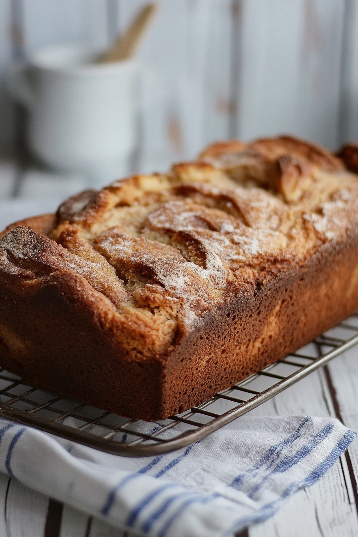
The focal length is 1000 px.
Is the distance from the camera to the spot at column 38, row 438 smaller than the distance from the camera to the spot at column 287, row 306? Answer: Yes
Work out how far the spot at column 320, row 424 is from the camera's viewpoint. [cm] Answer: 59.7
What's the spatial distance between the white ceramic pitcher at pixel column 78, row 109 and the wooden spoon at pixel column 129, row 37, in cm? Answer: 8.0
How far apart are the spot at column 320, row 424 and the spot at column 101, row 370 in real space, point to point, in cm? Answer: 13.5
Work out how far the spot at column 287, row 306 is from the spot at column 38, row 438. [cm] Answer: 18.7
